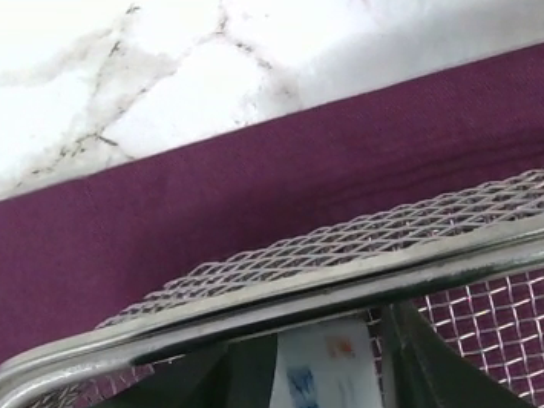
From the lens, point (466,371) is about 90 mm away.
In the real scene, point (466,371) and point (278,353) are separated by 52 mm, point to point.
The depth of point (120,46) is 148 mm.
